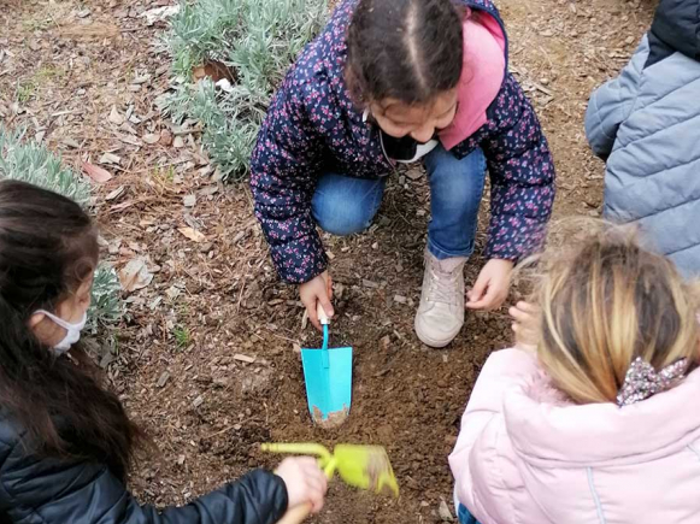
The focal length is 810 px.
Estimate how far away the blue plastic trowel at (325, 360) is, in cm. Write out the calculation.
Opposite edges: (320, 306), (320, 426)
Actual size ≈ 31.1 cm
Size in pixels = 426 - 306 = 120 px
Depth = focal length × actual size / size in pixels = 810 × 31.1 / 120 = 209.9 cm
